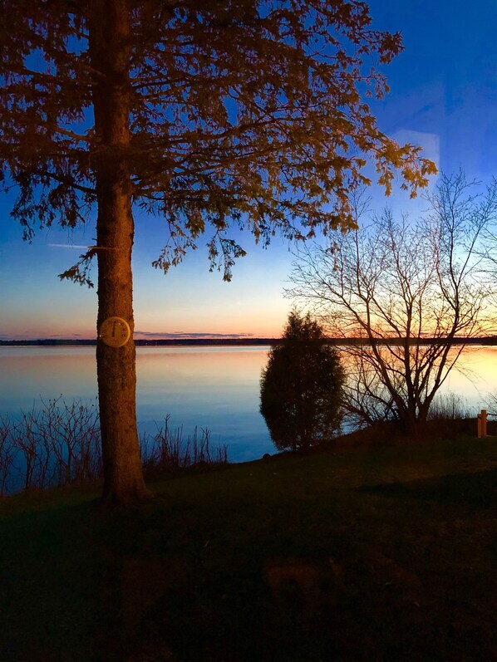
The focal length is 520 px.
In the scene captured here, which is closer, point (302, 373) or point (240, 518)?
point (240, 518)

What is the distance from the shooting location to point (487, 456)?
955 centimetres

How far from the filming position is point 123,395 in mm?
6445

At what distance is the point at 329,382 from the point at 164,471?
15.0 feet

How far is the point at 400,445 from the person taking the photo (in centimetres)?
1183

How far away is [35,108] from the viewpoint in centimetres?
663

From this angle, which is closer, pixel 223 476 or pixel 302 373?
pixel 223 476

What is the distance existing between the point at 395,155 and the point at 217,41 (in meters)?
2.76

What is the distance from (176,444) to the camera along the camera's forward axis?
13.6 meters

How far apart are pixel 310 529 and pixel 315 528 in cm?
5

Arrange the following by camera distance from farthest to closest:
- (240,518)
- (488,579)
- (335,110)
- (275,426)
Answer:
(275,426) > (335,110) > (240,518) > (488,579)

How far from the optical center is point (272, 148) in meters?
6.96

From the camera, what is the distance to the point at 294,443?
12.7 m

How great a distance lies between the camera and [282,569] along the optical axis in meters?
4.31

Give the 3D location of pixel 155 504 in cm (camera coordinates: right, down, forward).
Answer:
(-111, 208, 624)

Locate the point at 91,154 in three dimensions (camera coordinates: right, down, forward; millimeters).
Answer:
(-1824, -2051, 6062)

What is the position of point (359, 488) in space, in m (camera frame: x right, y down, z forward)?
(1.49, 2.13, 7.01)

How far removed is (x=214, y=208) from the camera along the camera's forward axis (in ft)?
25.7

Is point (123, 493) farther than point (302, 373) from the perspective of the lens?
No

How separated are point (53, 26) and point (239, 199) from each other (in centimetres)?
321

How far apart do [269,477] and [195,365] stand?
206ft

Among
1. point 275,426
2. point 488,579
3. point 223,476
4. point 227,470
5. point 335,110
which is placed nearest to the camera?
point 488,579

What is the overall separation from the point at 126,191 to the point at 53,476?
8487 mm
